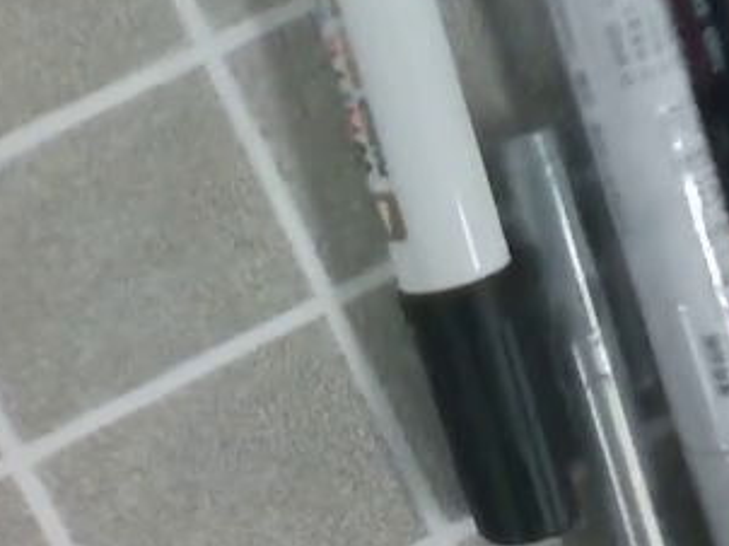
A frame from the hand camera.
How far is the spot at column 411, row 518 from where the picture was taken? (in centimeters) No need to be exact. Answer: 21
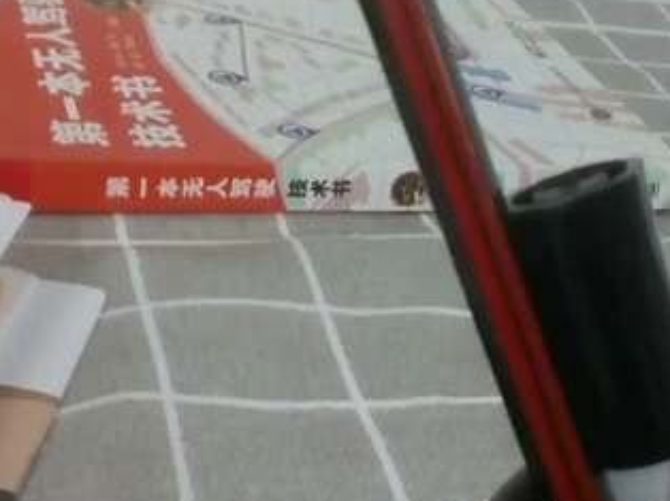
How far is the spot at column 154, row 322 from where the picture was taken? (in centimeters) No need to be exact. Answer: 33
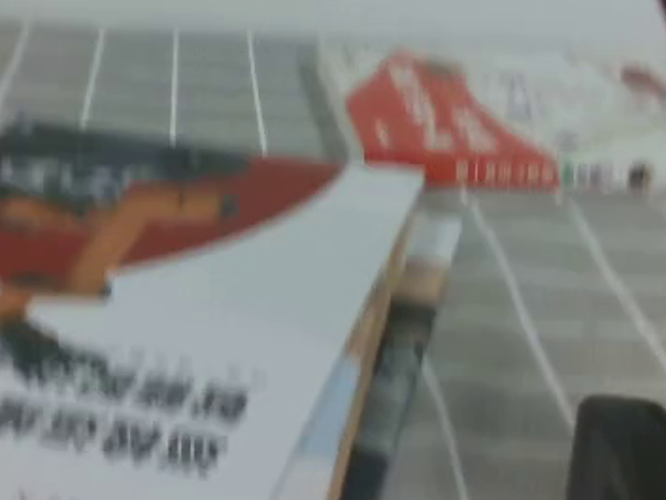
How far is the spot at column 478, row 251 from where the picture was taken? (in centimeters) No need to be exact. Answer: 51
